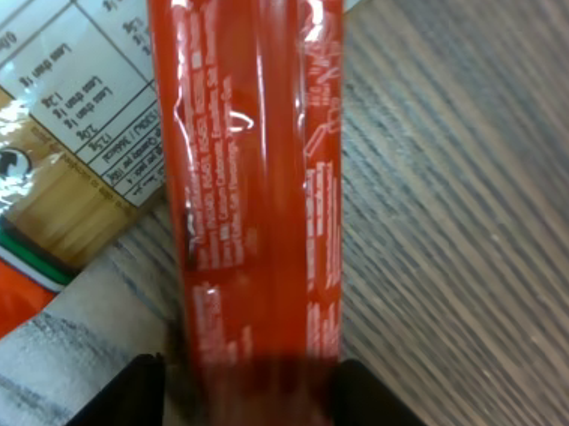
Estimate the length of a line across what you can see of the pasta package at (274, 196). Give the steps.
Actual size ≈ 2.6 cm
Edges: (170, 196), (340, 196)
Size in the image = 340 − 170 = 170 px
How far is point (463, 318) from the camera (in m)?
0.110
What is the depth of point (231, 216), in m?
0.074
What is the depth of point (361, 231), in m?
0.105
